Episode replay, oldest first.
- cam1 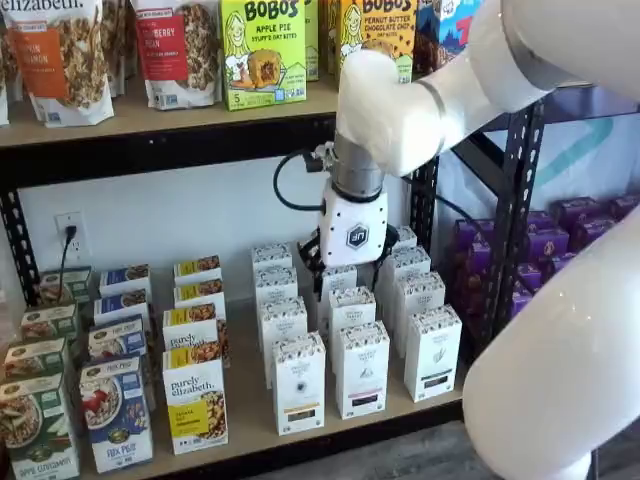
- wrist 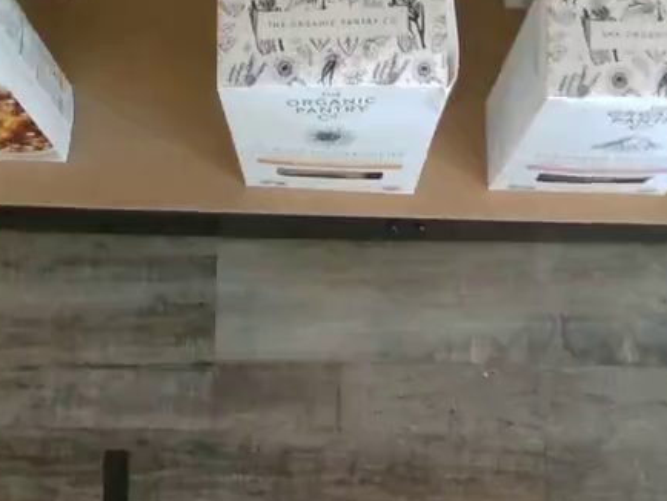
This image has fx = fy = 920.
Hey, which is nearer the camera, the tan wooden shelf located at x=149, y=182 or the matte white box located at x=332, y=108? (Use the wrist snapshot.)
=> the matte white box
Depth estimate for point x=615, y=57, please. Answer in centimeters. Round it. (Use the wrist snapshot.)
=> around 49 cm
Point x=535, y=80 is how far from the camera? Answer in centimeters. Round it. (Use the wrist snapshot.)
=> around 51 cm
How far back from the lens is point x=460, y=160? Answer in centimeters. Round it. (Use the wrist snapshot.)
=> around 67 cm
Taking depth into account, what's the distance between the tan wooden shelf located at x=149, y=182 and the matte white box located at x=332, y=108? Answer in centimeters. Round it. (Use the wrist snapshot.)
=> around 20 cm
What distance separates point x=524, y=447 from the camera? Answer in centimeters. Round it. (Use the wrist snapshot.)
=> around 69 cm
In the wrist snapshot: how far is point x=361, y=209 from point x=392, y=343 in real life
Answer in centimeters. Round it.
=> around 11 cm
